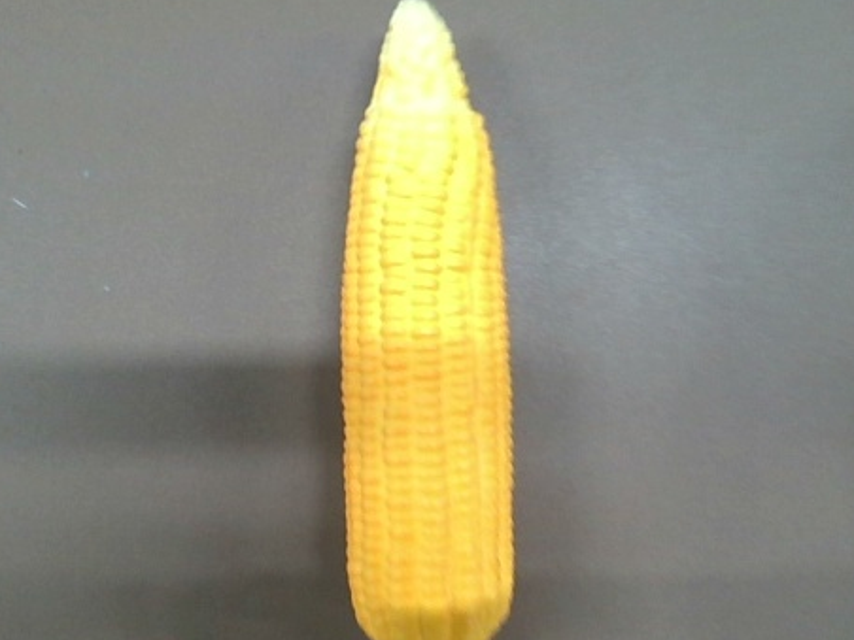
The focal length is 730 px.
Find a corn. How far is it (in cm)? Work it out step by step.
Position in the image: (426, 378)
Edge pixels: (342, 371), (508, 369)
Apparent size = √((508 − 342)² + (371 − 369)²) = 166 px
True size ≈ 4.4 cm
Distance = focal length × true size / apparent size = 730 × 4.4 / 166 = 19.3 cm
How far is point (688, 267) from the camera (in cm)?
22.2
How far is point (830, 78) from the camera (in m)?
0.215
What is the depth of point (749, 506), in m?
0.232
